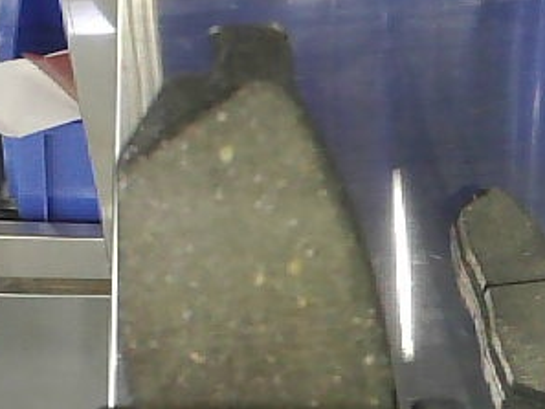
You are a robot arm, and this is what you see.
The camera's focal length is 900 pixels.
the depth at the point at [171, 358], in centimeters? 11.1 centimeters.
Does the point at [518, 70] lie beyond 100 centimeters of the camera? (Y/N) N.
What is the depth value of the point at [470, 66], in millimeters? 452 millimeters.
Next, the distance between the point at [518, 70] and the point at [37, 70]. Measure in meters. 0.529 meters.
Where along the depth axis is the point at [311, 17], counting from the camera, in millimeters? 475 millimeters.
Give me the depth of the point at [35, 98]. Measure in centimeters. 82.1 centimeters.
